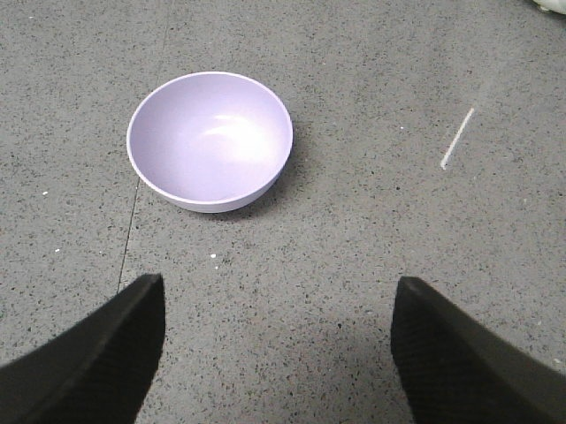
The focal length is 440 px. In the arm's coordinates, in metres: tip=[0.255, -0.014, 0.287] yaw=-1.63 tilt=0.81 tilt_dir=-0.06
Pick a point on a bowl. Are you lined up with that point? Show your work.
Bowl: at (209, 141)
Going straight down, the gripper lands at: (272, 371)
Offset right in the picture ≈ -0.063 m
Offset up in the picture ≈ 0.197 m
Picture right, in the arm's axes = (cos(yaw), sin(yaw)) = (cos(-1.63), sin(-1.63)) = (-0.059, -0.998)
Picture up, in the arm's axes = (-sin(yaw), cos(yaw)) = (0.998, -0.059)
Move = offset right · picture right + offset up · picture up = -0.063 · (-0.059, -0.998) + 0.197 · (0.998, -0.059) = (0.200, 0.051) m
New position = tip + move = (0.255, -0.014) + (0.200, 0.051) = (0.455, 0.037) m
Distance to move = √(0.200² + 0.051²) = 0.206 m
Lined up (within 0.02 m)? 0.206 ≥ 0.02, so no
